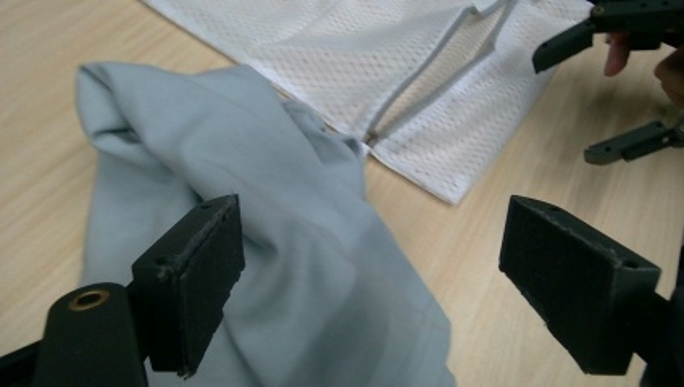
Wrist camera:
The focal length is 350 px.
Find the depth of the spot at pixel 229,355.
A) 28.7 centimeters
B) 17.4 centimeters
B) 17.4 centimeters
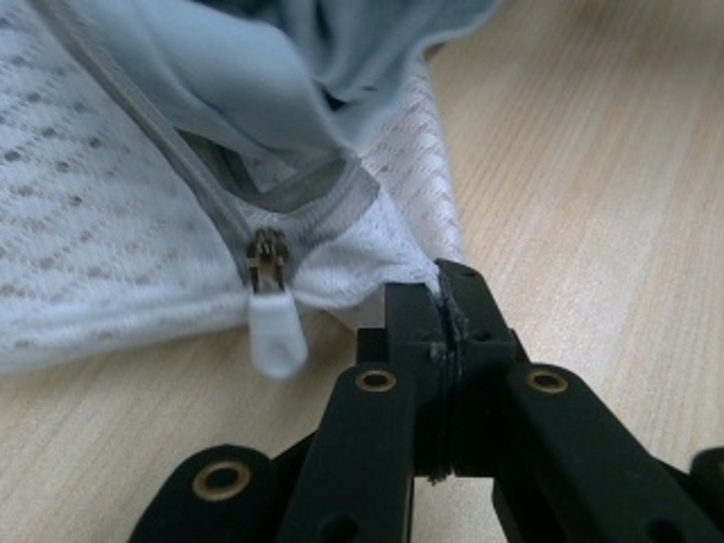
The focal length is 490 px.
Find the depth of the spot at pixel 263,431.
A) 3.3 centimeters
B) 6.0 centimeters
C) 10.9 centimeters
C) 10.9 centimeters
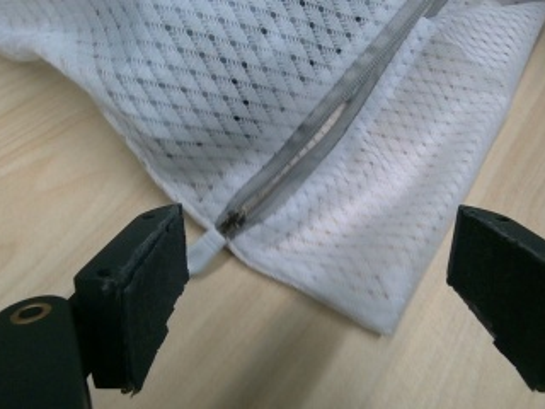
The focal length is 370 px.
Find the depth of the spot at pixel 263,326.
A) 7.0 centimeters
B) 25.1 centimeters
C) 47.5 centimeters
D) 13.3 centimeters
D) 13.3 centimeters
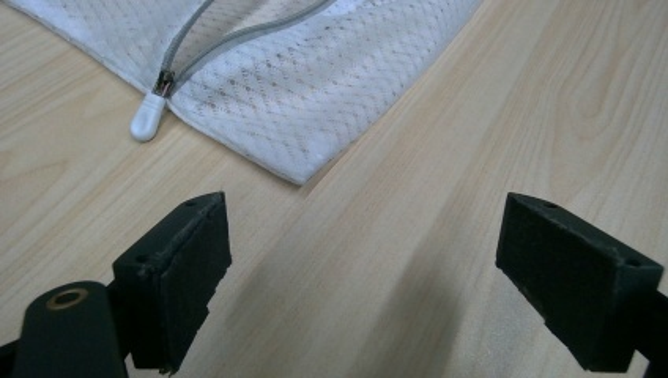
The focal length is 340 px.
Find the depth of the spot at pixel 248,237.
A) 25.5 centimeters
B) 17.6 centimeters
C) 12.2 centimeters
C) 12.2 centimeters
